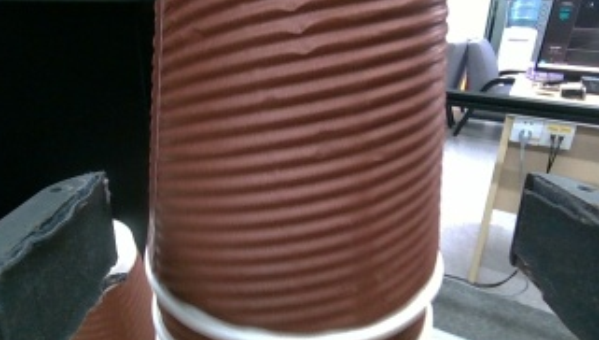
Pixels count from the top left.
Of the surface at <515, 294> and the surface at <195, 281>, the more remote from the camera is the surface at <515, 294>.
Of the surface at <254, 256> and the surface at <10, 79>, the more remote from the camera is the surface at <10, 79>.
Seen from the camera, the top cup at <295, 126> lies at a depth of 79mm.
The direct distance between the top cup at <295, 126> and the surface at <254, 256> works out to 29mm.
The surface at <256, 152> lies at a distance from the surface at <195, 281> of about 35mm.
